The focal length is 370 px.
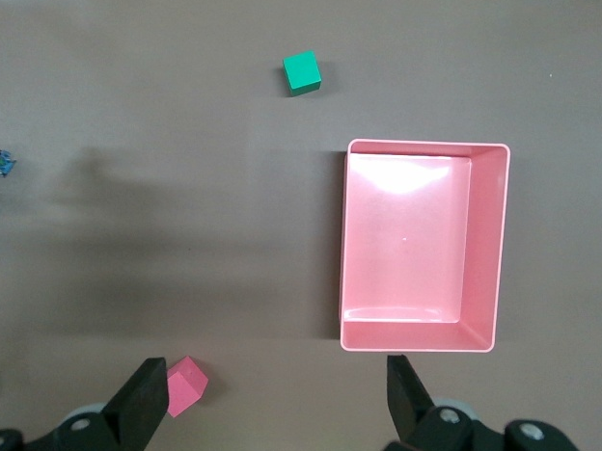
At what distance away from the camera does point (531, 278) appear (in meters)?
0.67

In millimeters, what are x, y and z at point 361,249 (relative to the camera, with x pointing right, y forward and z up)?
(106, 660, -42)

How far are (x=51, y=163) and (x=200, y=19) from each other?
1.148 ft

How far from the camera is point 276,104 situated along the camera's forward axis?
2.072 feet

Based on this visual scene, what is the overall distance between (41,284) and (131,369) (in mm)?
218

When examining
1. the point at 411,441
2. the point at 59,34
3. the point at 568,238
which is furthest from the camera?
the point at 568,238

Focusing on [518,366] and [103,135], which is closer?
[103,135]

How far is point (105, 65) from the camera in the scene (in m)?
0.62

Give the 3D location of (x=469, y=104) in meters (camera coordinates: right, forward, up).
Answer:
(0.288, 0.635, 0.207)

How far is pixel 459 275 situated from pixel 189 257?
482 millimetres

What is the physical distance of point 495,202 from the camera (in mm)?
590

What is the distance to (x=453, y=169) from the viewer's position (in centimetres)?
64.7

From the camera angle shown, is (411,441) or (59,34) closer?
(411,441)

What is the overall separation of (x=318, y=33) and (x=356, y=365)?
0.58 m

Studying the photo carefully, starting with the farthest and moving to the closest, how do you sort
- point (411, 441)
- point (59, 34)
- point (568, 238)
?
1. point (568, 238)
2. point (59, 34)
3. point (411, 441)

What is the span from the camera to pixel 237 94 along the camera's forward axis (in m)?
0.63

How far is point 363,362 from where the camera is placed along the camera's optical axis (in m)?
0.68

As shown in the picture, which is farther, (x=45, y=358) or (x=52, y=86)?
(x=45, y=358)

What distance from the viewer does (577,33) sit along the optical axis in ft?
2.04

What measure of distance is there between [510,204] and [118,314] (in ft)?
2.37

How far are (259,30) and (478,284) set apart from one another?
22.13 inches

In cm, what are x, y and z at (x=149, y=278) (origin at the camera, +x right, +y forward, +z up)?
(-26.8, 65.7, -9.5)

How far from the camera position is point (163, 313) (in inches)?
26.15
